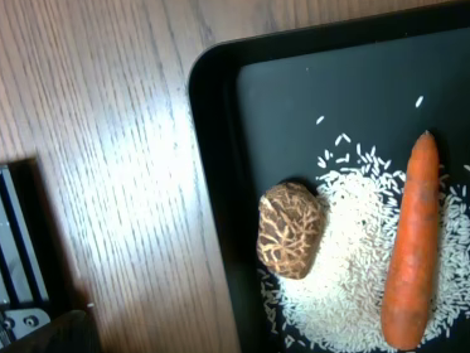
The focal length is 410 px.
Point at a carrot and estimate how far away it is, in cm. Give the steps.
Position in the image: (410, 277)
Opposite edges: (399, 348), (433, 139)
Apparent size = √((433 - 399)² + (348 - 139)²) = 212 px
Real size ≈ 13.3 cm
Depth = focal length × real size / apparent size = 410 × 13.3 / 212 = 25.7 cm
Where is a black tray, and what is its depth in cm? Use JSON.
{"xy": [455, 53], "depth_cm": 23.9}
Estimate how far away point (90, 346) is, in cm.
9.2
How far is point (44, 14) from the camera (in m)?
0.270
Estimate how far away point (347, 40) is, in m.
0.236
